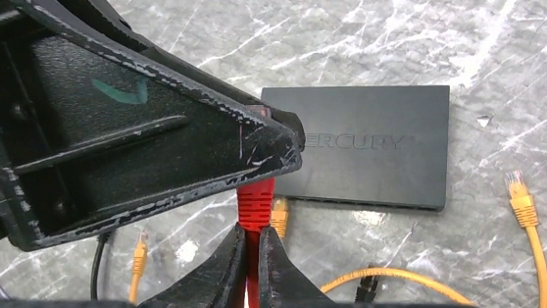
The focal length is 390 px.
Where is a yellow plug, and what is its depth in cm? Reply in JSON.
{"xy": [522, 202], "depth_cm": 28.6}
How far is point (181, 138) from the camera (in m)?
0.119
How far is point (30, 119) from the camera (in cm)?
11.5
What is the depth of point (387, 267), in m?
0.314
